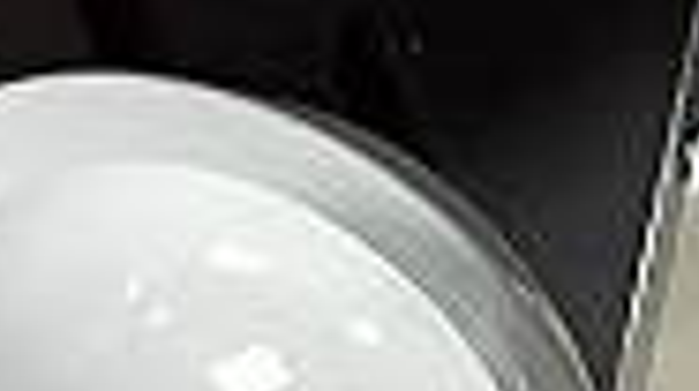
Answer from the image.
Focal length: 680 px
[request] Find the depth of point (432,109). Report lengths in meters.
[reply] Estimated at 0.420 m.
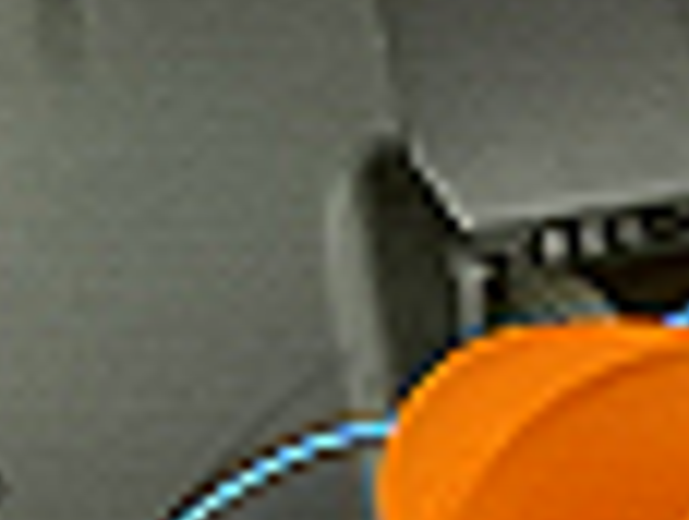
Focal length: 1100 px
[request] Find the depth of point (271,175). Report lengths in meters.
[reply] Estimated at 0.423 m.
